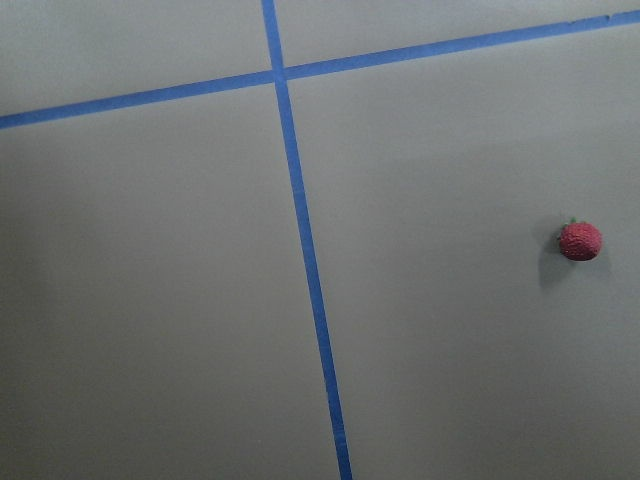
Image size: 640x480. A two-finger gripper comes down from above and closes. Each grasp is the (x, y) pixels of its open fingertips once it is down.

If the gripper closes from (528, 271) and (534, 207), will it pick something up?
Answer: No

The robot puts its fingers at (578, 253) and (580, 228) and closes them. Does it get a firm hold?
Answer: No

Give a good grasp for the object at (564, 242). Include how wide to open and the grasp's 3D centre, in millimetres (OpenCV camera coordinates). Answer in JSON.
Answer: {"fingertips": [[567, 271], [577, 208]], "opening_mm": 51, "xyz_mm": [200, -2, 369]}

